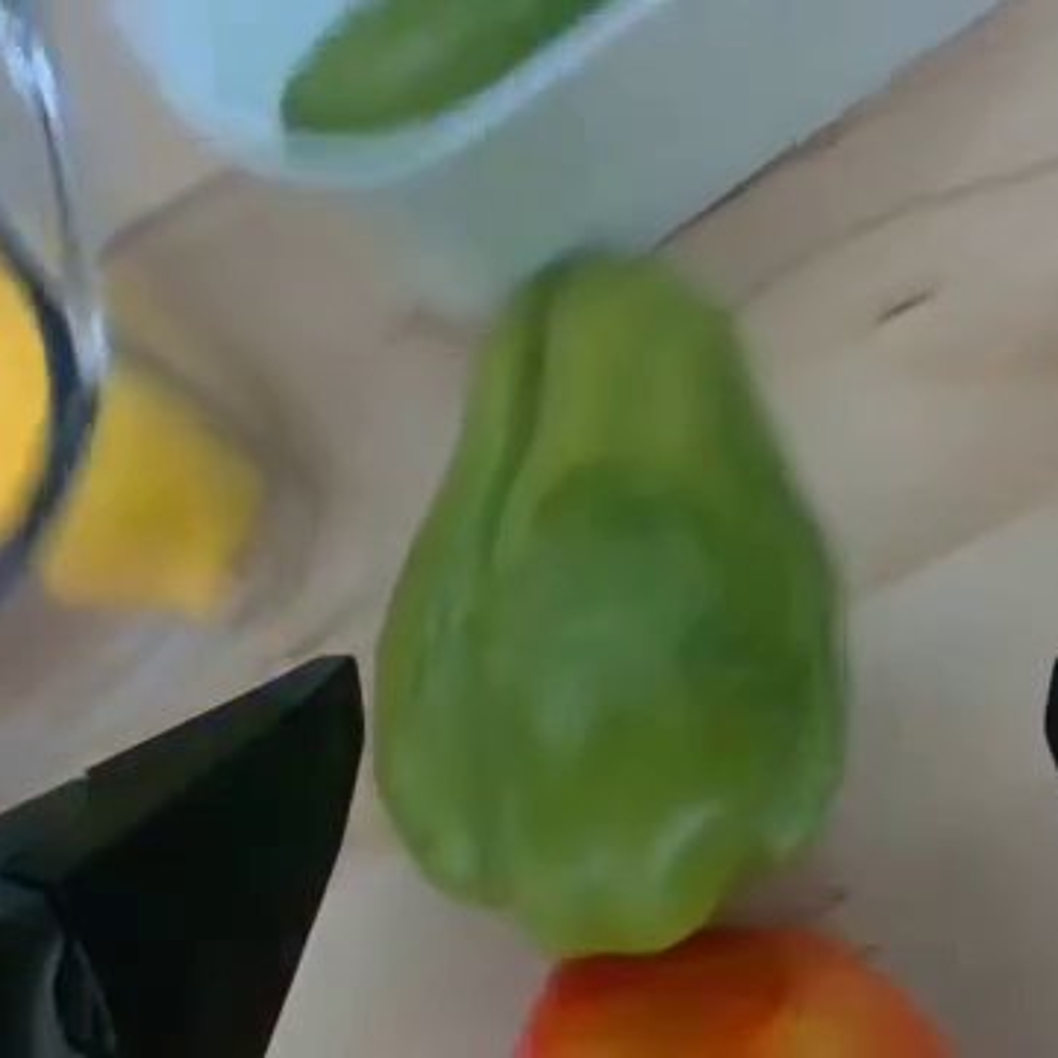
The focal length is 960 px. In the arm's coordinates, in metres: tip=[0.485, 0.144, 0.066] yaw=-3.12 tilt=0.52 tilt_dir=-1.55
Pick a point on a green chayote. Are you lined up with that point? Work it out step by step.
Green chayote: pixel (609, 630)
Where the gripper would land: (699, 705)
Error right in the picture ≈ -0.011 m
Error up in the picture ≈ 0.009 m
Picture right, in the arm's axes = (cos(yaw), sin(yaw)) = (cos(-3.12), sin(-3.12)) = (-1.000, -0.022)
Picture up, in the arm's axes = (-sin(yaw), cos(yaw)) = (0.022, -1.000)
Move = error right * picture right + error up * picture up = -0.011 * (-1.000, -0.022) + 0.009 * (0.022, -1.000) = (0.011, -0.009) m
Target = tip + move = (0.485, 0.144) + (0.011, -0.009) = (0.496, 0.135) m
Distance to move = sqrt(0.011^2 + (-0.009)^2) = 0.014 m
Lined up (within 0.02 m)? 0.014 < 0.02, so yes
